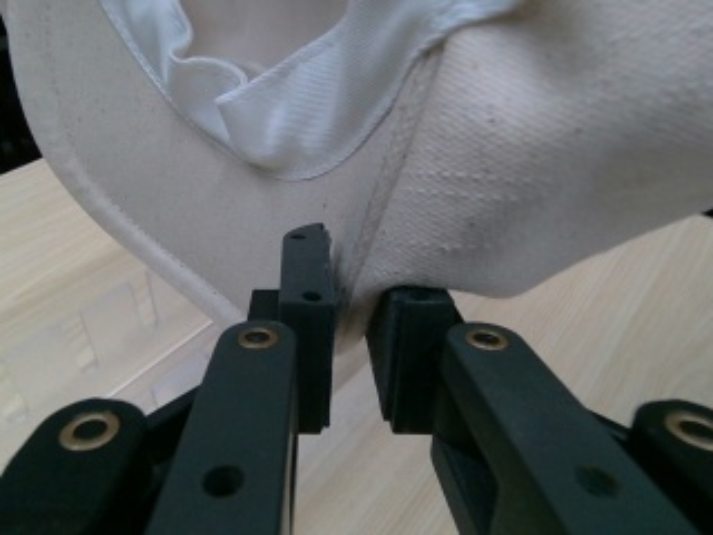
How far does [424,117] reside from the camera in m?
0.079

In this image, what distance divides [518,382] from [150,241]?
138 mm

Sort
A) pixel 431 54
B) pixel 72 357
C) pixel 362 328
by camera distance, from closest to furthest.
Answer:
pixel 431 54 < pixel 362 328 < pixel 72 357

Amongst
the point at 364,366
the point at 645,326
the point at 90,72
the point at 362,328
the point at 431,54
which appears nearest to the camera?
the point at 431,54

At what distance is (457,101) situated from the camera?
0.252 ft

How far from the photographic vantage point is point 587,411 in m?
0.064

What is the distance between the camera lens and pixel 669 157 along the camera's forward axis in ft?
0.252

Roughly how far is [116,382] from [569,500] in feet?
0.893

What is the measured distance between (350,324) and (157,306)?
20.5 cm

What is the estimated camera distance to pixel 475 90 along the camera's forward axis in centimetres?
7.6

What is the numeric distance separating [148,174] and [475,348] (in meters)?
0.130

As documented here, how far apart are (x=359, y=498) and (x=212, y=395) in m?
0.203

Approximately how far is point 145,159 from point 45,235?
270mm

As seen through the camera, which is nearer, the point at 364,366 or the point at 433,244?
the point at 433,244

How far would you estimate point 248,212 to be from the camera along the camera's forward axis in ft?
0.503

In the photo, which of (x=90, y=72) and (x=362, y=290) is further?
(x=90, y=72)

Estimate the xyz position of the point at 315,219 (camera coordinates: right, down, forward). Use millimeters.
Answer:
(-11, -13, 131)

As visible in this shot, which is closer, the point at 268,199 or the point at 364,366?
the point at 268,199

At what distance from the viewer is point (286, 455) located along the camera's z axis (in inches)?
2.11

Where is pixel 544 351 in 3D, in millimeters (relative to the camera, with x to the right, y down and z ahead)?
(116, 52, 311)

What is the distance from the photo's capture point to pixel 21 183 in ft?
1.352

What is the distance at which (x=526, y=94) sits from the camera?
0.075 metres

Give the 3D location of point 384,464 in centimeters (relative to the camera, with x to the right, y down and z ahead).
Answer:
(1.4, 10.2, 25.2)
